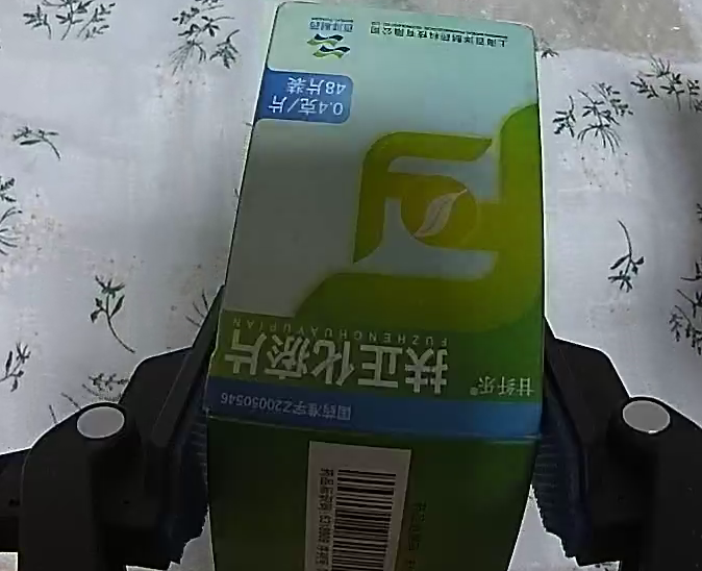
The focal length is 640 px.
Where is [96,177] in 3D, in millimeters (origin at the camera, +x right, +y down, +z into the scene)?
(-103, -40, 242)

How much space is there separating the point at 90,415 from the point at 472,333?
0.180 ft

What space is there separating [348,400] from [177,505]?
0.028 meters

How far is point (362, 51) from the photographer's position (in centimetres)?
10.4

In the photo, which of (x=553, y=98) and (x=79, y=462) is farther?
(x=553, y=98)

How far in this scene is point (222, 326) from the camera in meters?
0.092

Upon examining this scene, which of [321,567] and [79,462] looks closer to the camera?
[79,462]

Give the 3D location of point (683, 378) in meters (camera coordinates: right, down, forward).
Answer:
(0.136, 0.044, 0.240)

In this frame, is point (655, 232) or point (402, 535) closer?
point (402, 535)

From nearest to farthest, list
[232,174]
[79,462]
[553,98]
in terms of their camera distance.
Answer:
[79,462]
[232,174]
[553,98]

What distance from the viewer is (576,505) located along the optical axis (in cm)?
7.4

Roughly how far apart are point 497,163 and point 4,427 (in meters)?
0.194

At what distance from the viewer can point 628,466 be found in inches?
2.98

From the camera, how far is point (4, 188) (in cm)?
23.4

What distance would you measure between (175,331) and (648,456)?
182 millimetres

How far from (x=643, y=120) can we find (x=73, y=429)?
290 mm

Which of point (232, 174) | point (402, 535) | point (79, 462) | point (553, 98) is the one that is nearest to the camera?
point (79, 462)

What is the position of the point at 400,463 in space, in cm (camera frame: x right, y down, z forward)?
(0.7, 2.5, 8.9)

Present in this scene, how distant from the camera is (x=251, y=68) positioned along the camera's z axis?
269mm

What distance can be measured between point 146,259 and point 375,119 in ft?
0.514

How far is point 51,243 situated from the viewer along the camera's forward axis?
0.230 metres

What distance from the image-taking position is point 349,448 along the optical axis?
88mm

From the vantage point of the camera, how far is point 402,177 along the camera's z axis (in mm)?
98
